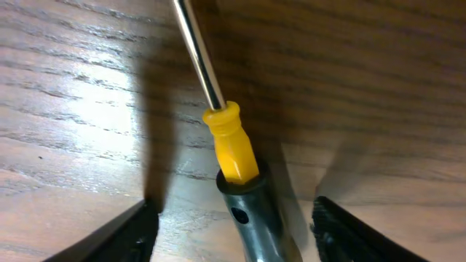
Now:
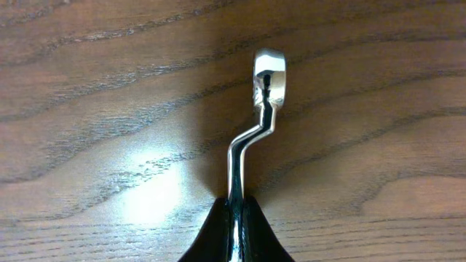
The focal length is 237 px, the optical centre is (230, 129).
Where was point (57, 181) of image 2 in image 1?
out of view
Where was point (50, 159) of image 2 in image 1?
out of view
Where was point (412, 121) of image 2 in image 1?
out of view
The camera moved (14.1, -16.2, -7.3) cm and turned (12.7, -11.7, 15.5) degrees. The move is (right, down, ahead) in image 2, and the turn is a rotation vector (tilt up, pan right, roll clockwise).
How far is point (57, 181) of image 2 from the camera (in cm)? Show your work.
Match in image 1: out of view, so can't triangulate
Depth by eye ≈ 9.5 cm
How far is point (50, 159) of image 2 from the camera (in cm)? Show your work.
Match in image 1: out of view, so can't triangulate
Depth by eye ≈ 9.2 cm
